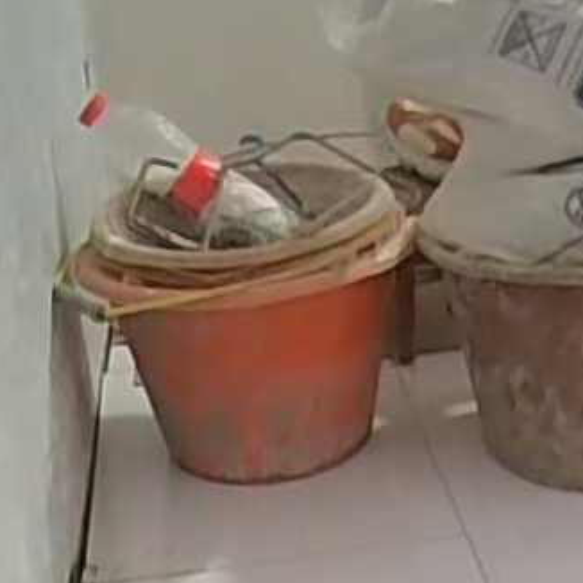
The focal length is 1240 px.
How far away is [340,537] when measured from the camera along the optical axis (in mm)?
998

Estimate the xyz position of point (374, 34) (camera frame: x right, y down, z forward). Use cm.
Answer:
(6.7, -20.7, 99.6)

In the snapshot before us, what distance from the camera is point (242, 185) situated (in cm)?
117.1

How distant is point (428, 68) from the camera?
3.204 ft

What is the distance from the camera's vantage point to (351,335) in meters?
1.033

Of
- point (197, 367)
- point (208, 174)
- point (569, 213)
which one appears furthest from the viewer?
point (208, 174)

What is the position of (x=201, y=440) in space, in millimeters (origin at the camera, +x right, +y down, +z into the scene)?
(-79, 130, 1079)

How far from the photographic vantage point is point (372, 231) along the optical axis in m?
1.047

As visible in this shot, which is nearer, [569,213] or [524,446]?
[569,213]

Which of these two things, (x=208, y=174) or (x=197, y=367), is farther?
(x=208, y=174)

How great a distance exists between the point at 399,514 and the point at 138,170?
0.412 metres

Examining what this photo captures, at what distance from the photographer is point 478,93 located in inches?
36.68

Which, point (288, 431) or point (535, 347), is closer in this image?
point (535, 347)

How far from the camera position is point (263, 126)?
2.783m

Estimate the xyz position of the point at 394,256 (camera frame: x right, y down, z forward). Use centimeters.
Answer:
(8.7, -2.9, 104.4)

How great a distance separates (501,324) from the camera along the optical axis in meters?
0.980

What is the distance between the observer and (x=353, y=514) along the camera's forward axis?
102.1cm

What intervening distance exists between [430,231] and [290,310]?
0.474 feet

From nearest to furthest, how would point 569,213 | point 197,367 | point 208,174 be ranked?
point 569,213 < point 197,367 < point 208,174

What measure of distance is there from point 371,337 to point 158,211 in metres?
0.245

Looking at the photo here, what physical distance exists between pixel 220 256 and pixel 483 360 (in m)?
0.236

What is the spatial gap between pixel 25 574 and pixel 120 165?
50.8cm

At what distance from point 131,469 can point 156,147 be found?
309mm
